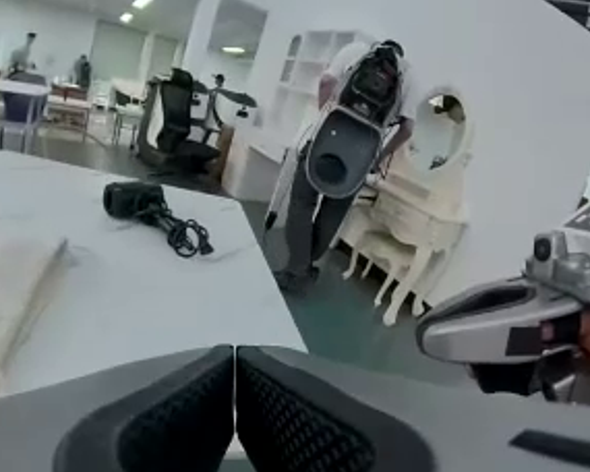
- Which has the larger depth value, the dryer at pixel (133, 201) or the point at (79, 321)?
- I'd go with the dryer at pixel (133, 201).
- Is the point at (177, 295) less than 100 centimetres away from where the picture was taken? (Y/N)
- Y
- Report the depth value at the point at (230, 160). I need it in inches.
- Its depth is about 129.4 inches.
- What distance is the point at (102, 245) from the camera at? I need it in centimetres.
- Close to 47.3 centimetres.
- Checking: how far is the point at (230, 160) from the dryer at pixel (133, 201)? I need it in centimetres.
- Looks like 286.0 centimetres.
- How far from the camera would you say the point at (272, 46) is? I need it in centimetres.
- That's 365.7 centimetres.
